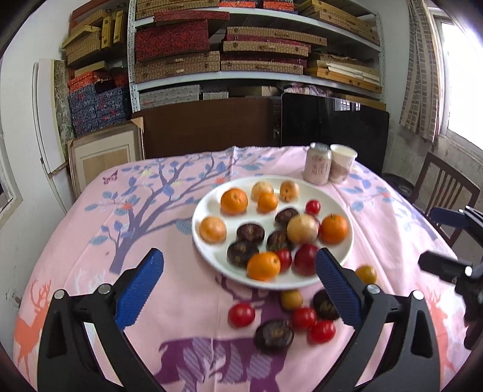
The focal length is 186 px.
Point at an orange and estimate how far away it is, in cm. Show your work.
Pixel: (263, 266)
Edges: (246, 266), (281, 266)
Size in the image = 281 - 246 = 35 px
Actual size ≈ 3.9 cm
Distance = focal length * actual size / size in the image = 186 * 3.9 / 35 = 20.7 cm
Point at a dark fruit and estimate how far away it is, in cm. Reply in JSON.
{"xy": [273, 336], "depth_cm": 14.6}
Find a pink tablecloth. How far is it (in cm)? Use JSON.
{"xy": [91, 229], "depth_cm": 29.1}
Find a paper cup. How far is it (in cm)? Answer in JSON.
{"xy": [342, 163], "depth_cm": 39.3}
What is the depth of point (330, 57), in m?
0.989
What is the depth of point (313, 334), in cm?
14.5
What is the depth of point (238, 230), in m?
0.271
